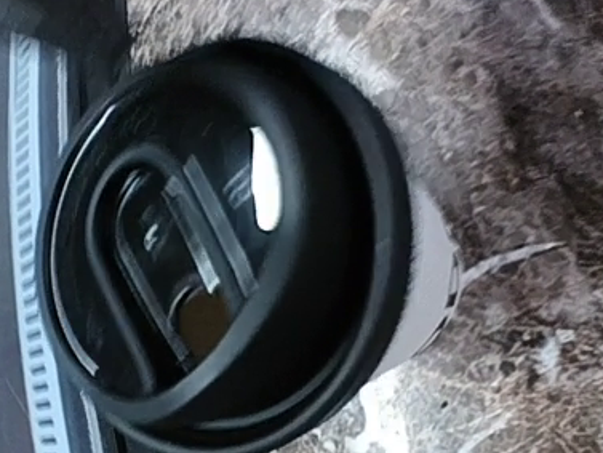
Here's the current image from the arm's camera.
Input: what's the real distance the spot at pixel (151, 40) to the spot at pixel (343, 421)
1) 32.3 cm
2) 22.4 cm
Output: 2)
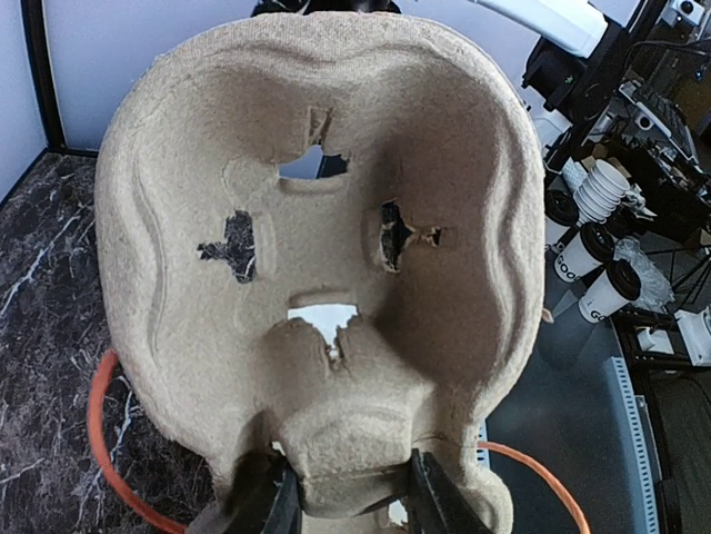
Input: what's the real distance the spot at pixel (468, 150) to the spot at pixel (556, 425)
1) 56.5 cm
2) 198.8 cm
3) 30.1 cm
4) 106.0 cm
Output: 1)
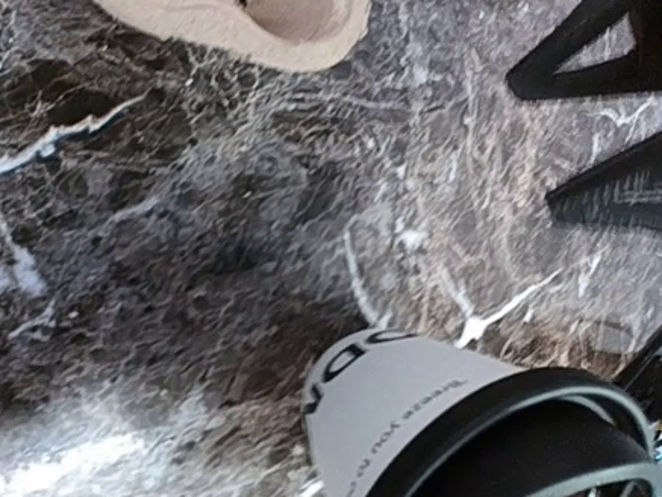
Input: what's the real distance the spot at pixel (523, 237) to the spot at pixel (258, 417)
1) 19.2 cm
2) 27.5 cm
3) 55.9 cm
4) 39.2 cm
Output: 1)
